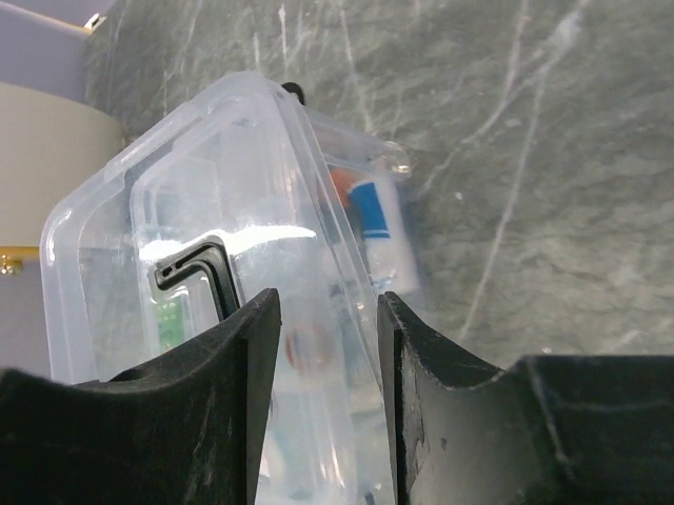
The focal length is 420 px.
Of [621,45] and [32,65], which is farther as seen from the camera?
[32,65]

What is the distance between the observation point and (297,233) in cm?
16.8

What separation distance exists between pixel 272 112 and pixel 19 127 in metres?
0.397

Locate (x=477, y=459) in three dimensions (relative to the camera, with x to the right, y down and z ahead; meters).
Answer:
(0.015, 0.024, 0.047)

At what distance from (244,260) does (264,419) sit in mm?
82

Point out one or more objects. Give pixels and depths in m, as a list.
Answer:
- lid (210, 179): 0.192 m

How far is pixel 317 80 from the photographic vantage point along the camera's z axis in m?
0.353

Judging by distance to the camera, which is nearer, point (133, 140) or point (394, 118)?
point (394, 118)

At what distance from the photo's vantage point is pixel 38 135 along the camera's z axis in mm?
425

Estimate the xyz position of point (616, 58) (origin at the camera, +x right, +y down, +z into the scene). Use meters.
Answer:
(0.143, -0.101, 0.215)

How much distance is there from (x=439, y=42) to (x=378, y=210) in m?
0.122

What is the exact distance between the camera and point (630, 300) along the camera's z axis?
8.33 inches

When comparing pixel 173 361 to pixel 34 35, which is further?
pixel 34 35

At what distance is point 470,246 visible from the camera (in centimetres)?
26.7

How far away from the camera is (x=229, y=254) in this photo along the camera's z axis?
0.186 m

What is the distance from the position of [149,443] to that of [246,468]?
0.153ft

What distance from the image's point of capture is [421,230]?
0.289 m

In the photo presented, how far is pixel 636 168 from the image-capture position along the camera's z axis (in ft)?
0.689
